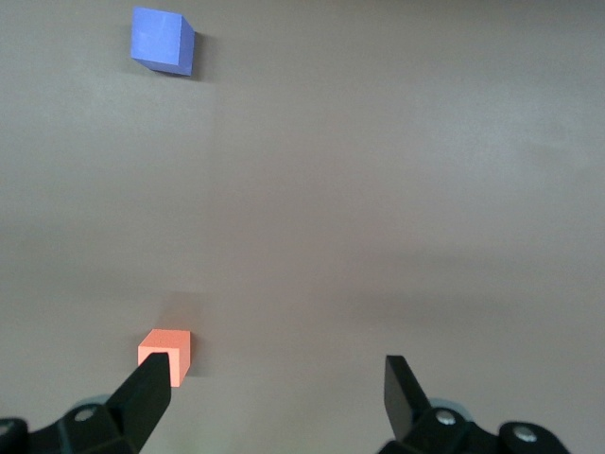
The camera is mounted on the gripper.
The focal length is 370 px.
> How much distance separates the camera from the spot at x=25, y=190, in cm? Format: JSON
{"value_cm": 53.9}
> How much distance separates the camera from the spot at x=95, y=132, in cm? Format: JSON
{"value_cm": 52.9}
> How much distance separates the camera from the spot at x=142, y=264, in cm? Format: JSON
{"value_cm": 56.8}
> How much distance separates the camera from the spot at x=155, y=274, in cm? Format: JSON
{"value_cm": 57.2}
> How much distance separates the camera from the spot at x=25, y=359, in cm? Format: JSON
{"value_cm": 58.9}
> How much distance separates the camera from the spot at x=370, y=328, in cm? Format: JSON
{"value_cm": 60.3}
